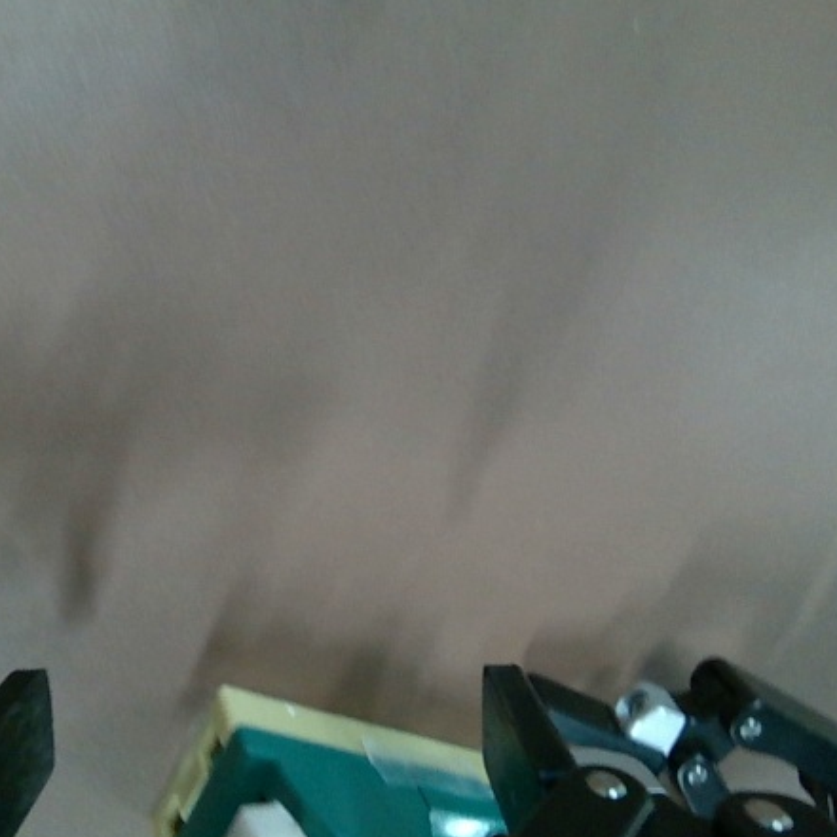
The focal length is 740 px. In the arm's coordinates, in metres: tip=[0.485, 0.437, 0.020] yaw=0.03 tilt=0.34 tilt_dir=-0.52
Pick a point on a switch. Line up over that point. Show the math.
Switch: pixel (331, 799)
Going straight down, the gripper lands at: (245, 625)
Offset right in the picture ~ 0.011 m
Offset up in the picture ~ -0.026 m
Picture right, in the arm's axes = (cos(yaw), sin(yaw)) = (cos(0.03), sin(0.03)) = (1.000, 0.030)
Picture up, in the arm's axes = (-sin(yaw), cos(yaw)) = (-0.030, 1.000)
Move = offset right * picture right + offset up * picture up = 0.011 * (1.000, 0.030) + (-0.026) * (-0.030, 1.000) = (0.012, -0.026) m
New position = tip + move = (0.485, 0.437) + (0.012, -0.026) = (0.497, 0.411) m
Distance to move = sqrt(0.012**2 + (-0.026)**2) = 0.029 m
Already lined up (within 0.02 m)? 0.029 >= 0.02, so no
